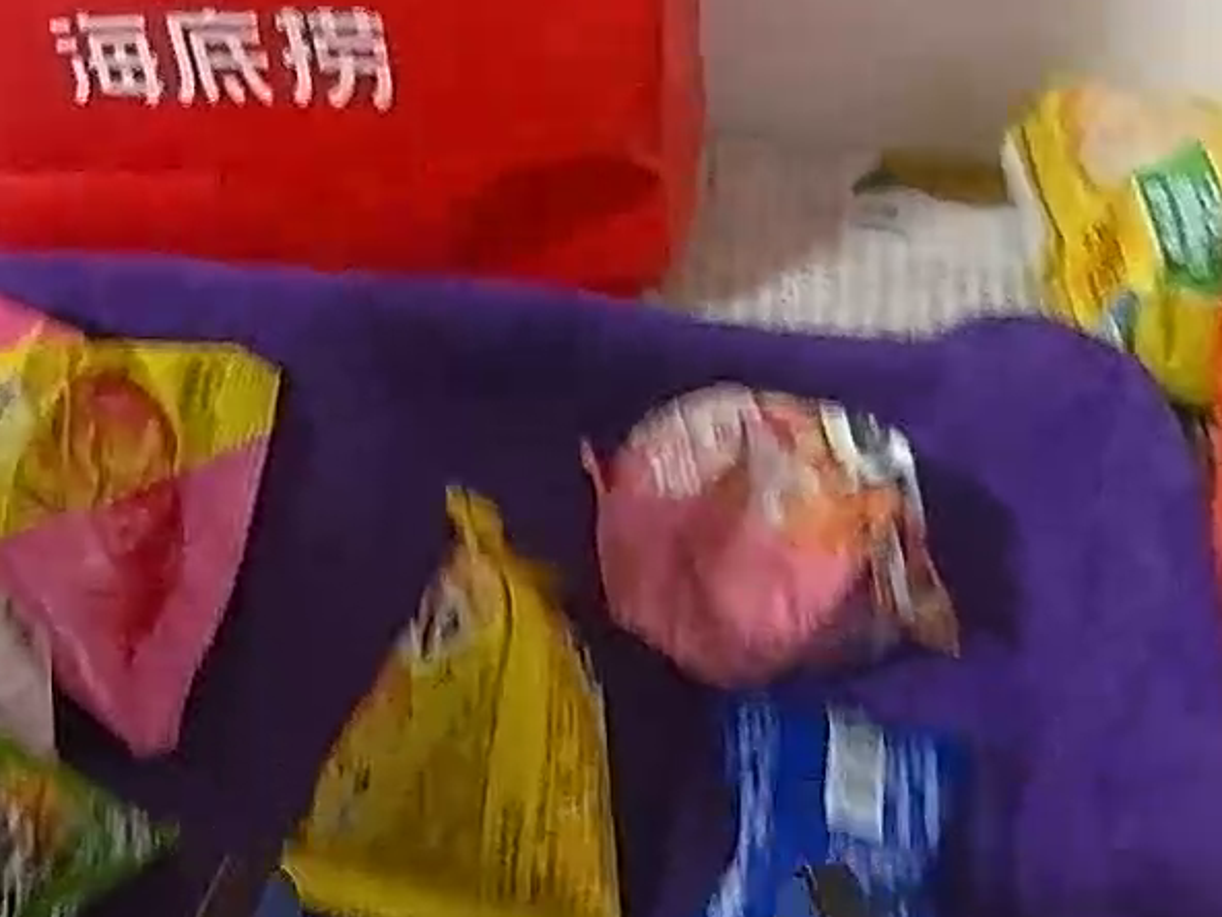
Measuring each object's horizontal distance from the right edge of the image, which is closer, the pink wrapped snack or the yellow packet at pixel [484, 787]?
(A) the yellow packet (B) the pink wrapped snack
B
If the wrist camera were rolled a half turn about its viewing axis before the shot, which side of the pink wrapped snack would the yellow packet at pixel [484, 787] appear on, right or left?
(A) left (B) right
B
